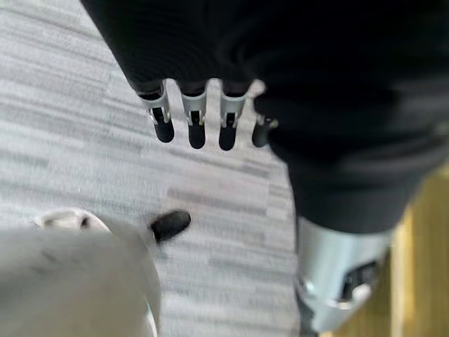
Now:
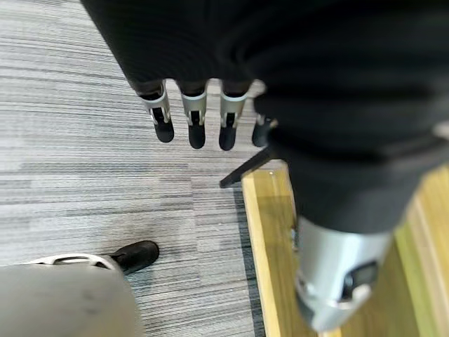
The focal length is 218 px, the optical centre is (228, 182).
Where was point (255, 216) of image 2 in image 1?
hidden
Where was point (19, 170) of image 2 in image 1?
[140, 106]
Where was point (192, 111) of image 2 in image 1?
on the gripper
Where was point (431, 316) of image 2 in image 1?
out of view
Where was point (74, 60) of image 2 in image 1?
hidden
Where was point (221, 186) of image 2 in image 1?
hidden
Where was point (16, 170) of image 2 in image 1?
[138, 105]
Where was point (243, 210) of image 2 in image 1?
hidden
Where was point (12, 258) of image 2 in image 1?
[122, 174]
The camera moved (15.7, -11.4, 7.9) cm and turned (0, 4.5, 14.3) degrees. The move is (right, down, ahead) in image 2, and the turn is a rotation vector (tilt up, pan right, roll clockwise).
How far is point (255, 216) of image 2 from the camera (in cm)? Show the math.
Same point in image 1: hidden, so can't triangulate
Depth by eye ≈ 56.9 cm
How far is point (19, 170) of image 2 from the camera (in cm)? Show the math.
Same point in image 1: (140, 106)
Lens distortion: small
With the camera's turn undone = (140, 106) rotated by (0, -4.5, -14.3) degrees = (103, 130)
Disparity in x = 103 - 19 = 84 px
Pixels from centre = 103 - 228 = -125 px
Depth = (focal length * move right - pixels from centre * move ahead) / disparity = (218 * 15.7 - (-125) * 7.9) / 84 = (3422.6 - (-987.5)) / 84 = 4410.1 / 84 = 52.5 cm
